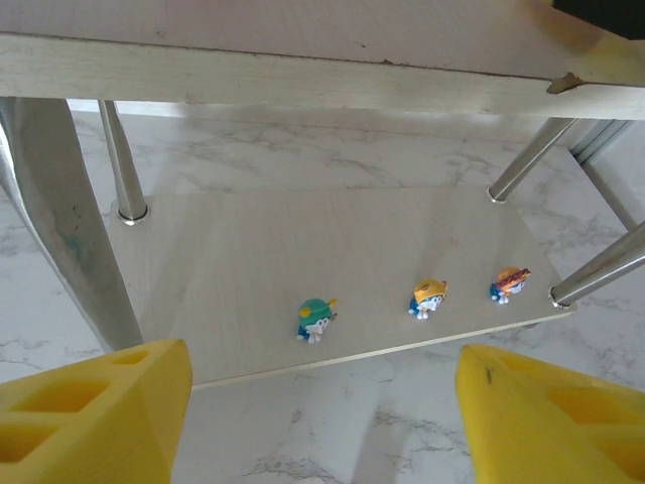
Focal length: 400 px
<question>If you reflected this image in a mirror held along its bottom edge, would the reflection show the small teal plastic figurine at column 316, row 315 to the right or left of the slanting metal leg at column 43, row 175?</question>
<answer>right</answer>
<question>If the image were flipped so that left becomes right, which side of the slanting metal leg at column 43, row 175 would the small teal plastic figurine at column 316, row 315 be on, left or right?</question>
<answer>left</answer>
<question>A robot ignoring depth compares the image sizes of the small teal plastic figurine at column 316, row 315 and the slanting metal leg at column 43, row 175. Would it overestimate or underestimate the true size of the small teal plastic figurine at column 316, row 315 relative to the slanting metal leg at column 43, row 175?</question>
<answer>underestimate</answer>
